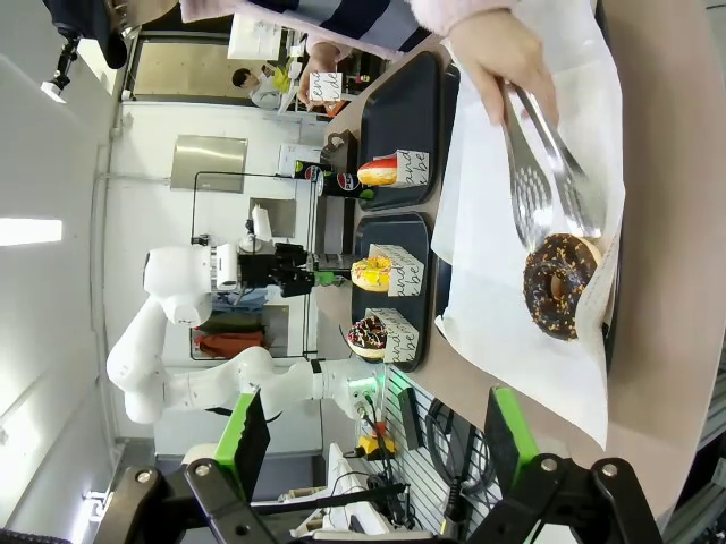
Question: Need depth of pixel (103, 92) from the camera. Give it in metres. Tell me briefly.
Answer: Pixel (103, 92) appears at a camera distance of 3.321 metres.

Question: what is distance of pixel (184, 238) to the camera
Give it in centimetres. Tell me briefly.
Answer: The camera is separated from pixel (184, 238) by 429.8 centimetres.

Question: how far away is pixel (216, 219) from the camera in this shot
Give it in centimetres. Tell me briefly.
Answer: From the viewpoint of this photo, pixel (216, 219) is 441.7 centimetres away.

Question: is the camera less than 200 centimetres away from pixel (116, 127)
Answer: No.

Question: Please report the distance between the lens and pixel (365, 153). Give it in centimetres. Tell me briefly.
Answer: The estimated depth of pixel (365, 153) from the camera is 82.0 centimetres.

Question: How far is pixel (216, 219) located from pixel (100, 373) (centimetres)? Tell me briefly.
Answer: Straight-line distance, pixel (216, 219) to pixel (100, 373): 216.7 centimetres.

